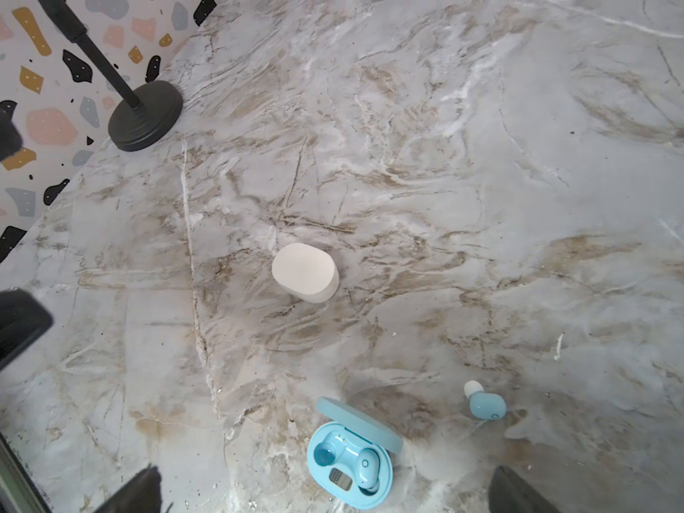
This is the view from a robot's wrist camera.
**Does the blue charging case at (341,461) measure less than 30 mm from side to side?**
No

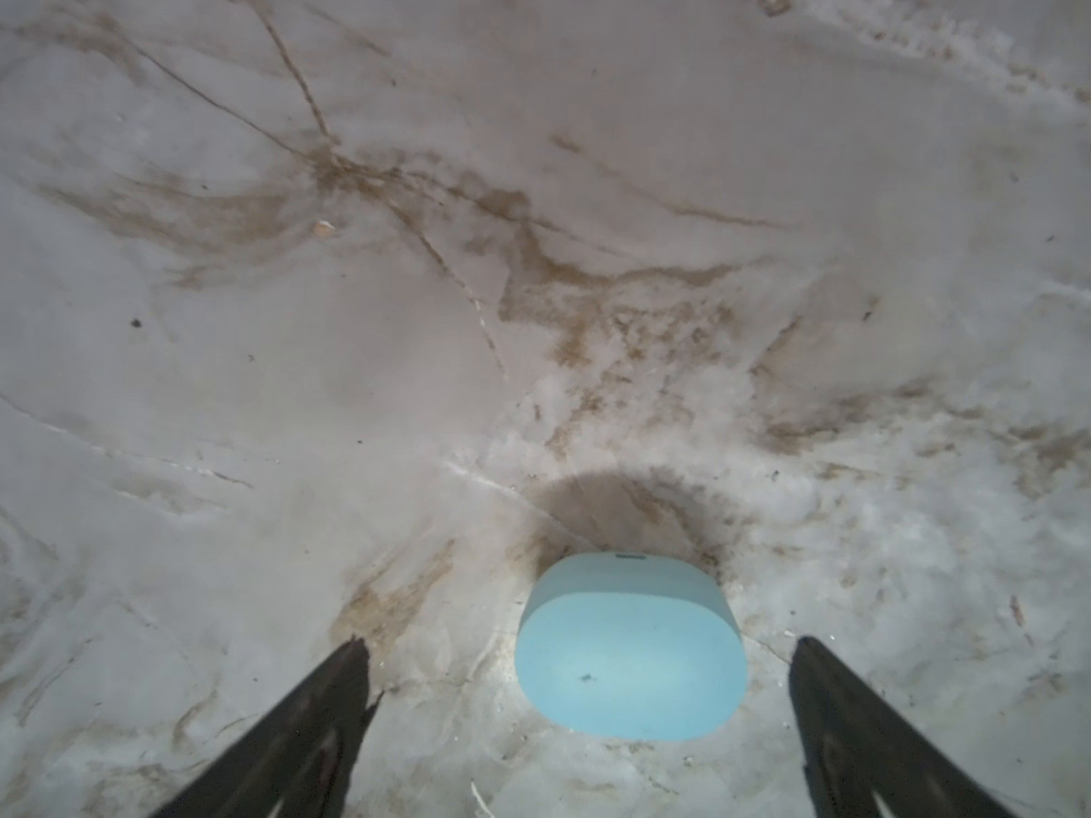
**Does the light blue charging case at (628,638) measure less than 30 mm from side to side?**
No

